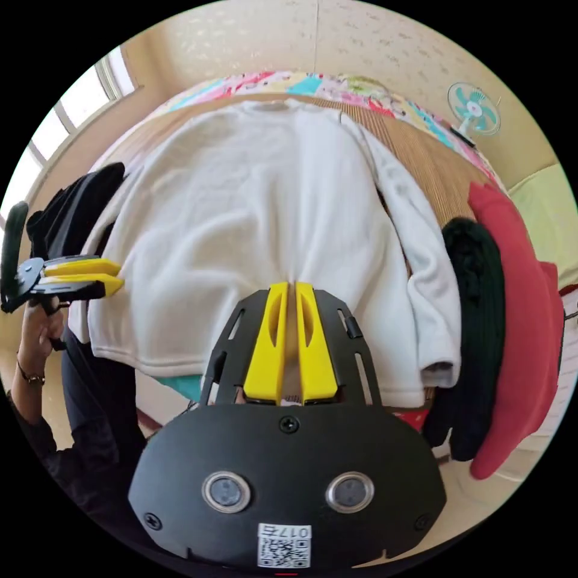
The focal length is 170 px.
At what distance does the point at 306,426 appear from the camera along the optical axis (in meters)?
0.043

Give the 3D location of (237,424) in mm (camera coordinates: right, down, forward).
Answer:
(-16, 41, 43)

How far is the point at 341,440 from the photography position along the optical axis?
0.039m

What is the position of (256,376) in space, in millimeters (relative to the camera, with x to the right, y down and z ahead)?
(-13, 33, 64)

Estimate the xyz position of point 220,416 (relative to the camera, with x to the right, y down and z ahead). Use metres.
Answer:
(-0.023, 0.040, 0.045)

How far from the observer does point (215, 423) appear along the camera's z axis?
43 millimetres

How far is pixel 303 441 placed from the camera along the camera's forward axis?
0.129ft

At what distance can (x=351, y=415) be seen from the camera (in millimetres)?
45

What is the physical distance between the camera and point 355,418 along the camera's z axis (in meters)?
0.044

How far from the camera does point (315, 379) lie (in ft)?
0.210

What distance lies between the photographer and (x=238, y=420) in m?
0.044

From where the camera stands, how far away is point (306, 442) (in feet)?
0.128
